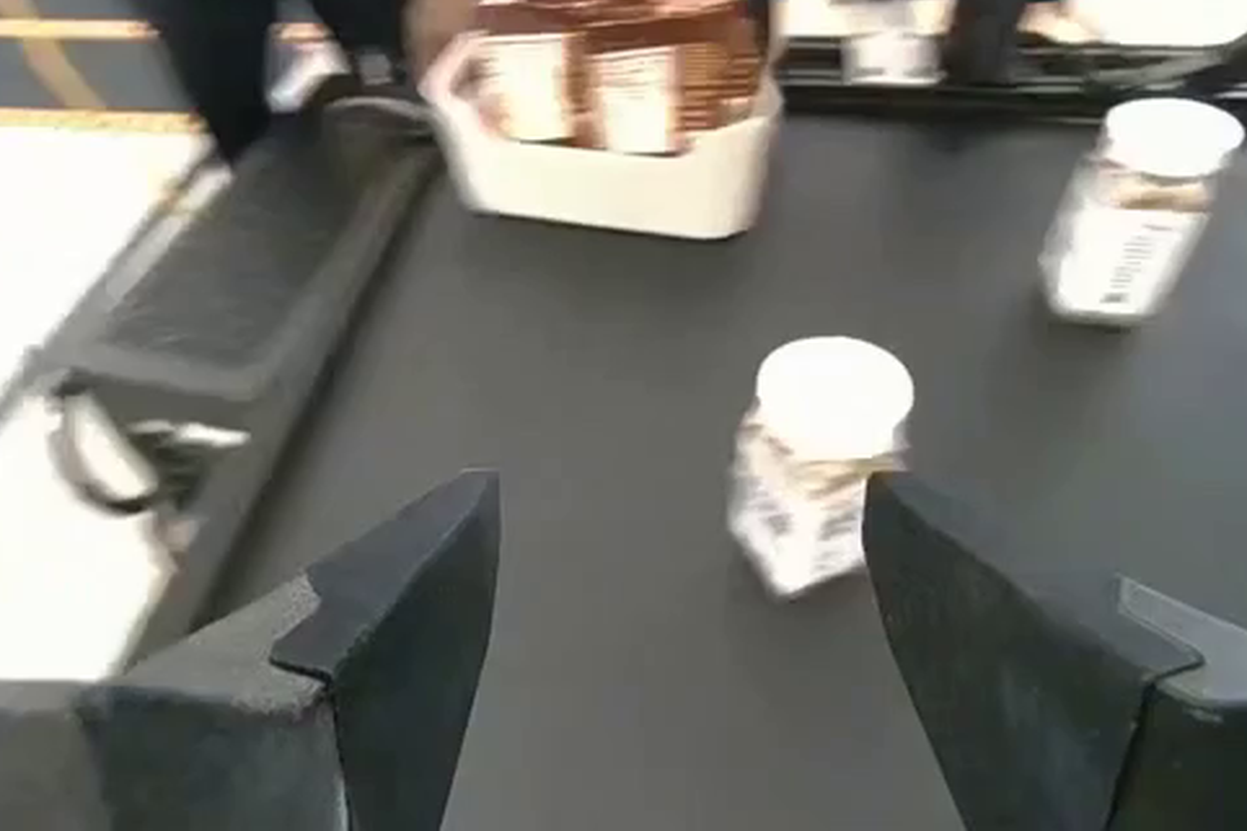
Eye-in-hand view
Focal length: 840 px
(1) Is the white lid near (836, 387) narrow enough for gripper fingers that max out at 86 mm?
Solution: Yes
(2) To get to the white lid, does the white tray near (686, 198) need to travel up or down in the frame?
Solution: down
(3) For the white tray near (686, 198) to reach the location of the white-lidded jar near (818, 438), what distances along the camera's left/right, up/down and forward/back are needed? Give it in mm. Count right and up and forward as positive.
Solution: [24, -121, -203]
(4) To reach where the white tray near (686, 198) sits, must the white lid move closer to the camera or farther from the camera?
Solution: farther
